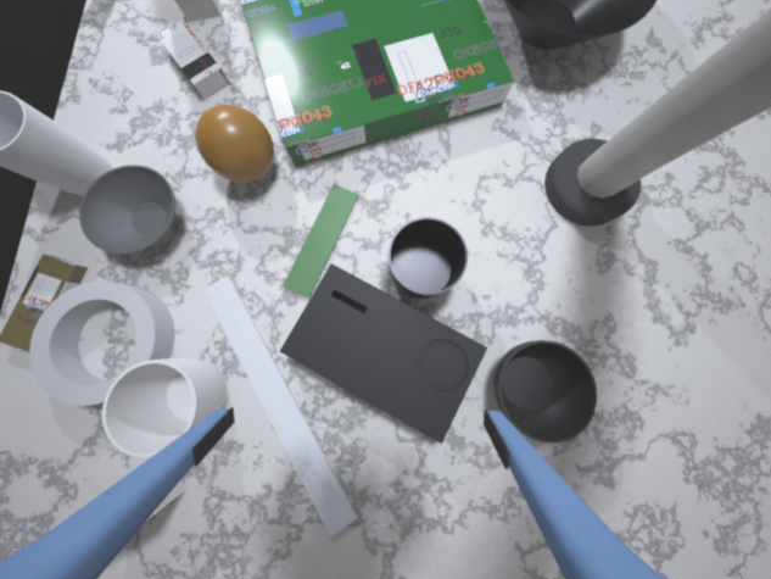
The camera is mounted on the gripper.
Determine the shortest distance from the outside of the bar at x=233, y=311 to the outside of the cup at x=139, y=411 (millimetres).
19 mm

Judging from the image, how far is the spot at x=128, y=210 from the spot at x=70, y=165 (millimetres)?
52 mm

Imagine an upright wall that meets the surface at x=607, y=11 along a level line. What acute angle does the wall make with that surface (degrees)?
43 deg

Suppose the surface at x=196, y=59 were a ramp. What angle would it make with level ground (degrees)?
0 deg

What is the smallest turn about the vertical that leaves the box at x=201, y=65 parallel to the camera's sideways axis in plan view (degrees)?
52 deg

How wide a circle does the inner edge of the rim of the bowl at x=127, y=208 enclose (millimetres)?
85 mm

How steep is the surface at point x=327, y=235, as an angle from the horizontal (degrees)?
0 deg

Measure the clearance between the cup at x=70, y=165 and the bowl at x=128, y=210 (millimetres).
15 mm

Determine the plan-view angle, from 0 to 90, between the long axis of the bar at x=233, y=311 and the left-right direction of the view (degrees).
59 deg

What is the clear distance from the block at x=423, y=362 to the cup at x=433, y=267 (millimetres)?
9 mm

